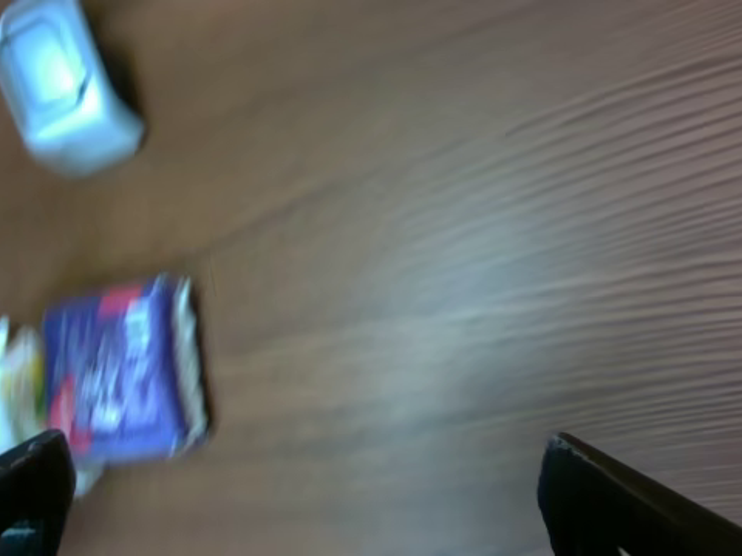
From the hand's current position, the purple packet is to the left.
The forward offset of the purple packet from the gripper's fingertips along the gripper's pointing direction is 24.3 centimetres.
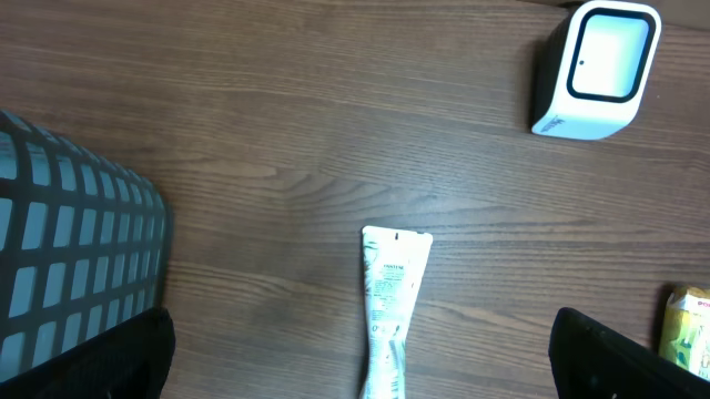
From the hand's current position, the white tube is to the right.
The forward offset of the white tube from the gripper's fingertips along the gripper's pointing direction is 25.9 centimetres.
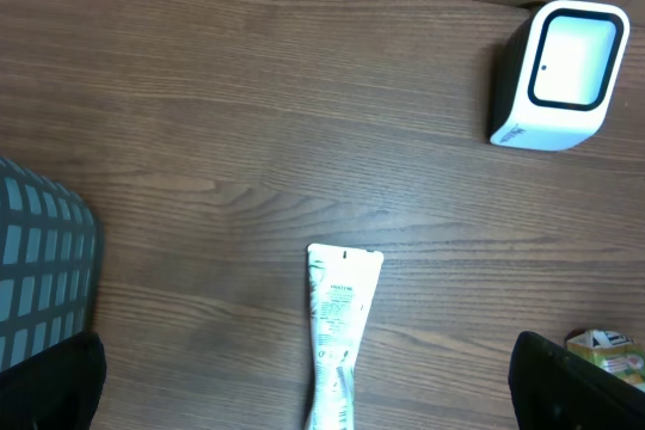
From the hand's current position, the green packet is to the right.
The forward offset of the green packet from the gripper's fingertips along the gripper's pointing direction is 21.4 centimetres.
